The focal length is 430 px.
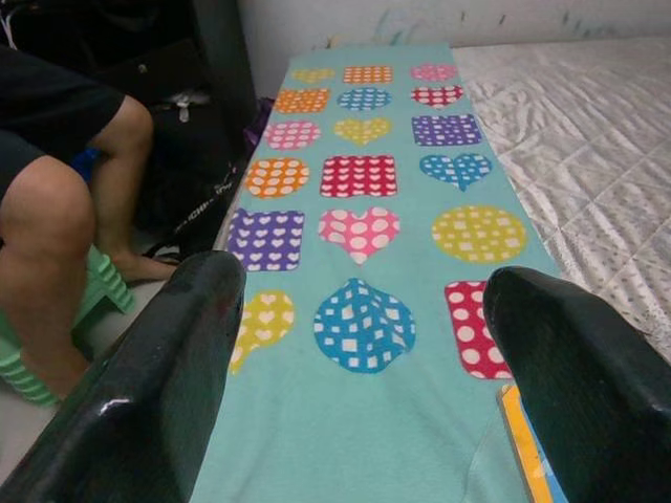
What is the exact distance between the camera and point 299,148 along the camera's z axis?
0.870m

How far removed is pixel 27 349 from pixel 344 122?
2.540 ft

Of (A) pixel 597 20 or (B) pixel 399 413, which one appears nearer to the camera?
(B) pixel 399 413

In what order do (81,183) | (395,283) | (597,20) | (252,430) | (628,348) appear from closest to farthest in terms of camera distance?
1. (628,348)
2. (252,430)
3. (395,283)
4. (81,183)
5. (597,20)

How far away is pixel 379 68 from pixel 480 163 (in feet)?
1.851

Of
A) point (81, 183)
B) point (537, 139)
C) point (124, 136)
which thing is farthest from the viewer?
point (124, 136)

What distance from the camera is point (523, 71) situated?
1.127 metres

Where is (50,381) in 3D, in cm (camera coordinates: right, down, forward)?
(-58.2, 26.8, 86.2)

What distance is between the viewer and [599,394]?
6.2 cm

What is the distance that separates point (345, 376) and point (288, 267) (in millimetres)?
200

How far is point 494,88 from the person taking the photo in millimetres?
1051

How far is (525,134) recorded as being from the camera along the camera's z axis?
33.56 inches

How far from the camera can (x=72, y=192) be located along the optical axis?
642mm

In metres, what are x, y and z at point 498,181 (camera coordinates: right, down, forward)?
(0.276, -0.118, 0.727)

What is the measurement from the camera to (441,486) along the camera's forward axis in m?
0.354

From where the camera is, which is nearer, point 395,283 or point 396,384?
point 396,384

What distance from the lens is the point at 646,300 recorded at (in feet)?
1.656

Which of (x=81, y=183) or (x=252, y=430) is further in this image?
(x=81, y=183)

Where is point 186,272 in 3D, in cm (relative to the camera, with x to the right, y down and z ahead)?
(-3.0, 0.5, 8.5)

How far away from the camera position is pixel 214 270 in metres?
0.087

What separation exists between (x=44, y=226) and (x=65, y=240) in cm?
3.4

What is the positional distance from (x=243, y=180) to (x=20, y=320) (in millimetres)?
441

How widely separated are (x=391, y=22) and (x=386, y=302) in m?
1.110
